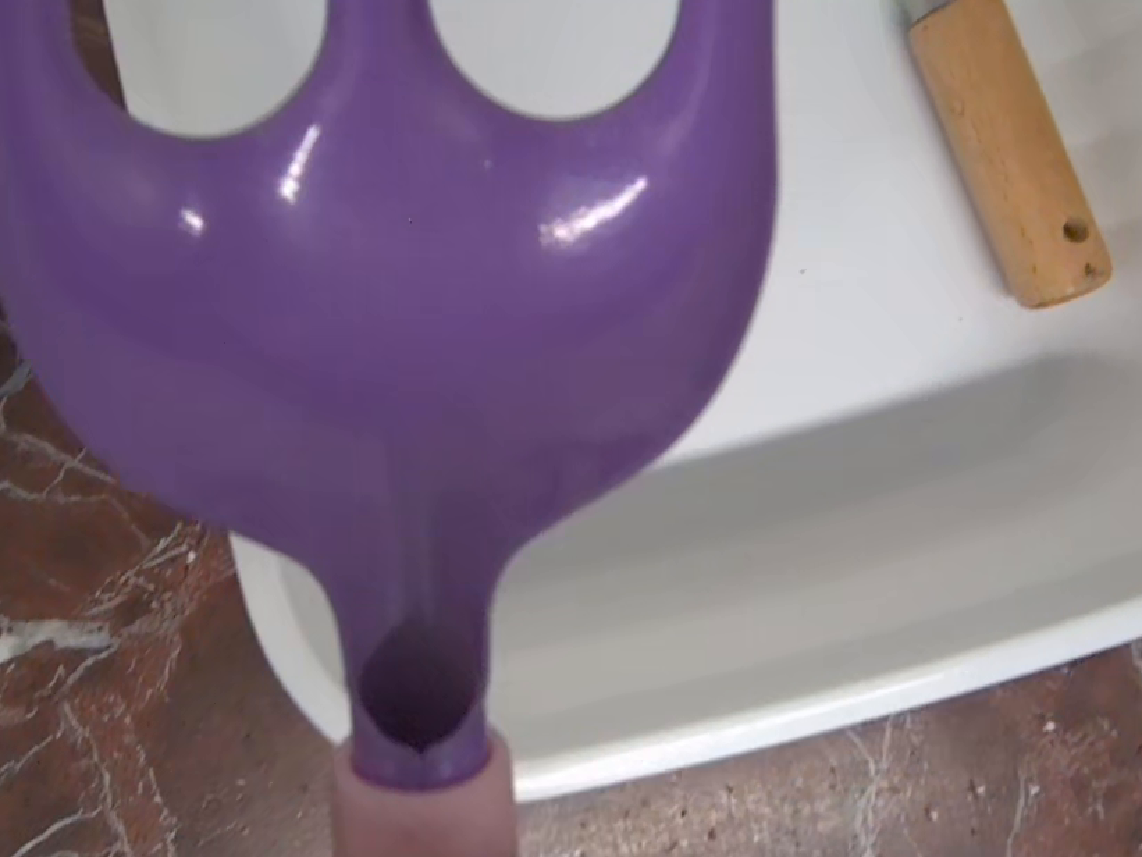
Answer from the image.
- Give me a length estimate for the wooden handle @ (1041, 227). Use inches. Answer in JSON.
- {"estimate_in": 3.1}
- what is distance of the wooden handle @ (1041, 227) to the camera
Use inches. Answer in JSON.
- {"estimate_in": 9.5}
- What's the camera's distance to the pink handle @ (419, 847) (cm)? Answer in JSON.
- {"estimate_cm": 7.9}
